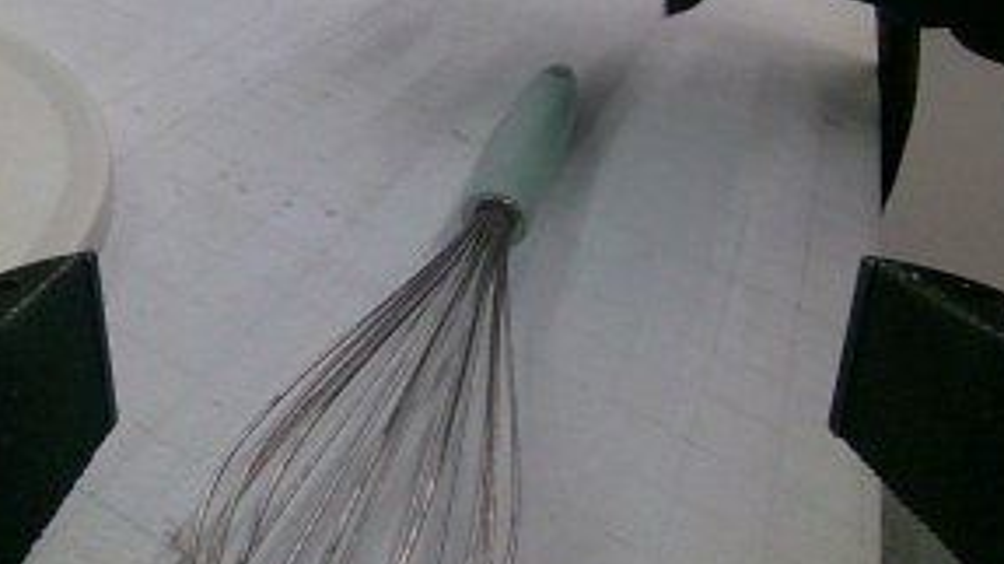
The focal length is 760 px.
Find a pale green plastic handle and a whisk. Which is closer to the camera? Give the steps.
Pale green plastic handle: at (526, 148), depth ≈ 25.5 cm
Whisk: at (355, 520), depth ≈ 16.9 cm
Compare the depths: 16.9 < 25.5
Closer to the camera: whisk
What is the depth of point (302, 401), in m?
0.19
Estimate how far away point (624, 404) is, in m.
0.21
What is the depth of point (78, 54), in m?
0.30
